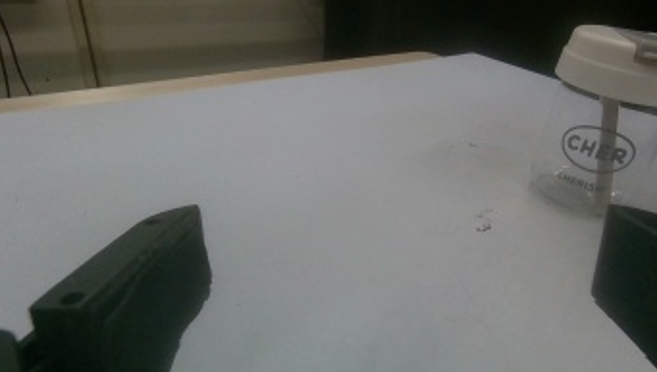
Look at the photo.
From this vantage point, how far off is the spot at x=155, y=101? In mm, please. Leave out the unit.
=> 394
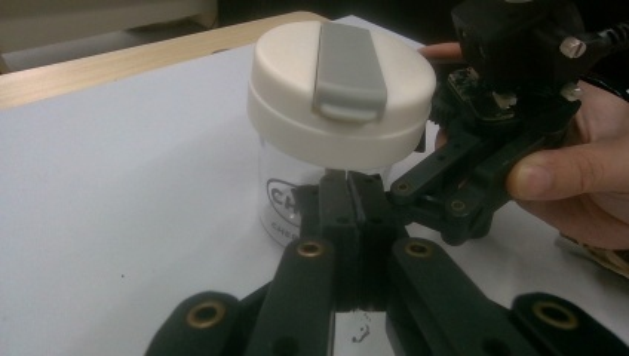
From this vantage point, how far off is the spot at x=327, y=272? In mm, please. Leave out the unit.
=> 65
